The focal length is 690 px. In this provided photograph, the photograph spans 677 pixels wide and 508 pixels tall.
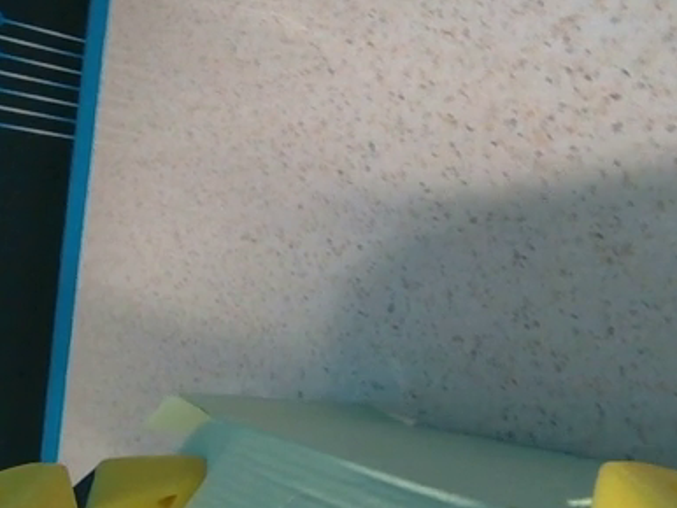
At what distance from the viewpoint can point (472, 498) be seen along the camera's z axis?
6.02 inches

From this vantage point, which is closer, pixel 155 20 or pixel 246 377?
pixel 246 377

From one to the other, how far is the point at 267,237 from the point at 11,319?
0.45 metres

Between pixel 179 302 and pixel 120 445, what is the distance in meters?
0.15

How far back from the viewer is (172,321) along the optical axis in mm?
514

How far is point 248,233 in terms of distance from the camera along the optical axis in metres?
0.44

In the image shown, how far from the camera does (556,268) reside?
26.4 cm

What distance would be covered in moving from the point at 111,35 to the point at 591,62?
1.788ft

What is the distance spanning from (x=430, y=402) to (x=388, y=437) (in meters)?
0.07

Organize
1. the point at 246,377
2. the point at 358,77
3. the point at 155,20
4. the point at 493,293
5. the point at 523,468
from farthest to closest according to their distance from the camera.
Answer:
the point at 155,20 → the point at 246,377 → the point at 358,77 → the point at 493,293 → the point at 523,468

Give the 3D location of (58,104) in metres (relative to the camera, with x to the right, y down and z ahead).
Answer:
(-0.312, -0.167, 0.752)

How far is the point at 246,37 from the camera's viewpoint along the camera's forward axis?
465 millimetres

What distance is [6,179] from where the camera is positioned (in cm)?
72.4

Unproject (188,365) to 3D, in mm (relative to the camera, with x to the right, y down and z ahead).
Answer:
(-107, 79, 488)

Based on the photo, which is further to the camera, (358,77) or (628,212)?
(358,77)

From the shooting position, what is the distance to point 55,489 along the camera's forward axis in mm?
87

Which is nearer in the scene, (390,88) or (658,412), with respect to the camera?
(658,412)

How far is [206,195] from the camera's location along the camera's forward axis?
0.49 metres

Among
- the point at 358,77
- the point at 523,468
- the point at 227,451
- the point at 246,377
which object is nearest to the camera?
the point at 523,468

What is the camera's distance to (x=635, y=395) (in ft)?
0.78

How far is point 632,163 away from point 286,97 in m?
0.23

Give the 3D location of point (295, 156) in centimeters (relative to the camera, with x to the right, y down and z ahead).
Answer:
(-2.6, -5.8, 40.5)

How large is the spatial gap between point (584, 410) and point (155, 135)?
0.43 metres
